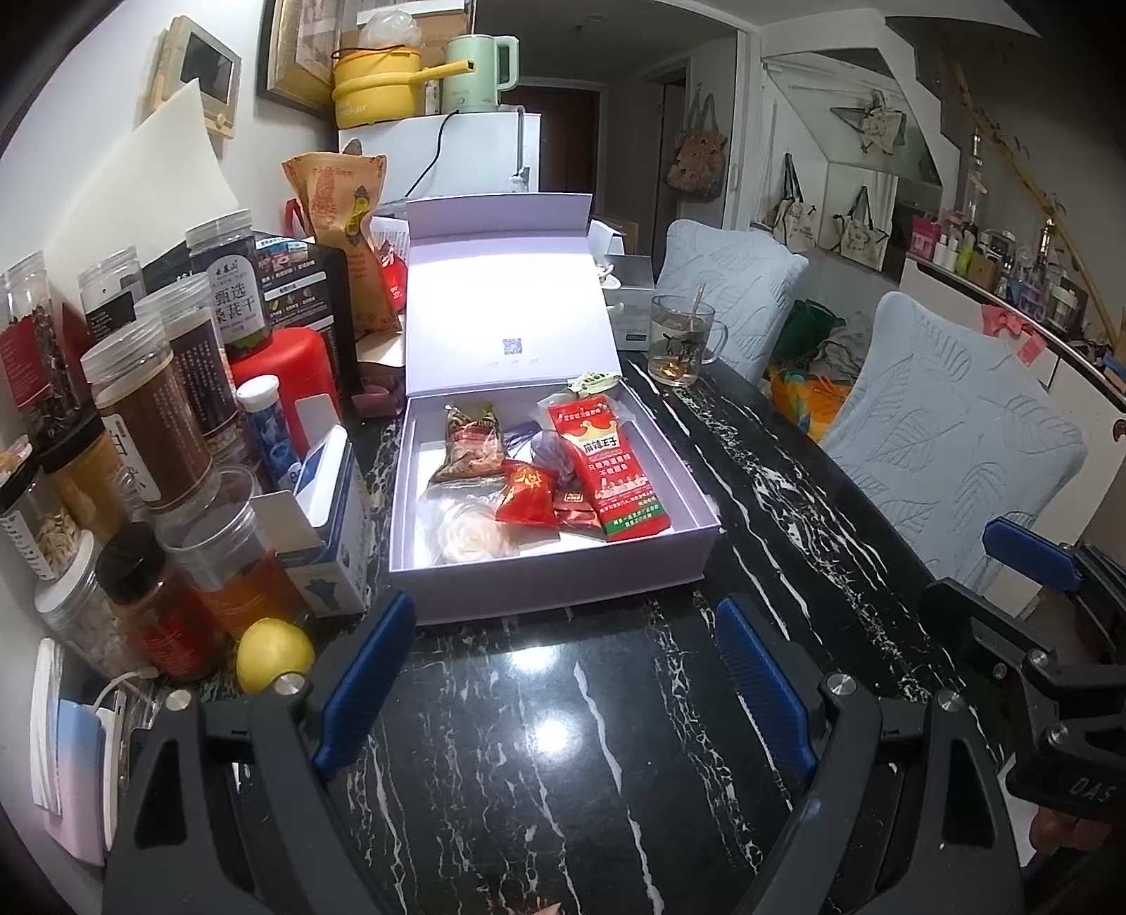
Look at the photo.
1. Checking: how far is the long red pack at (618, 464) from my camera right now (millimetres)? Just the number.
357
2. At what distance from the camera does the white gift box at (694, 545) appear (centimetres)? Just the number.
28.6
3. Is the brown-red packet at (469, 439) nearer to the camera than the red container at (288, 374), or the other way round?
red container
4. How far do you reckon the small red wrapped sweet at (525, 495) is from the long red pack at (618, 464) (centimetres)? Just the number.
8.4
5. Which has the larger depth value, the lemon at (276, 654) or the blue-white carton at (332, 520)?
blue-white carton
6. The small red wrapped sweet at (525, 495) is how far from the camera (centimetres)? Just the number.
33.1
